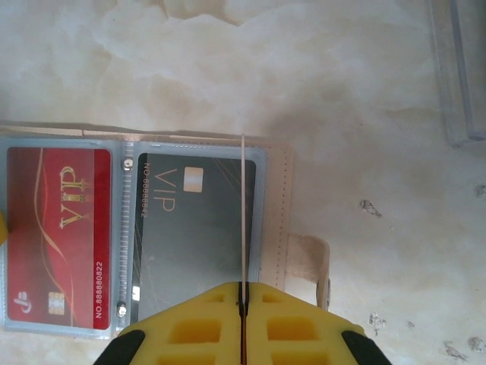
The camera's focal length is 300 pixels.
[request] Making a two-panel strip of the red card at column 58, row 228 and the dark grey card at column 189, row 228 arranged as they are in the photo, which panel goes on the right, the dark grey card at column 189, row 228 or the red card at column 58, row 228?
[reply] the dark grey card
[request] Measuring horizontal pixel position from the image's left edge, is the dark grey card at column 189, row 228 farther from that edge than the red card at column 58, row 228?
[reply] yes
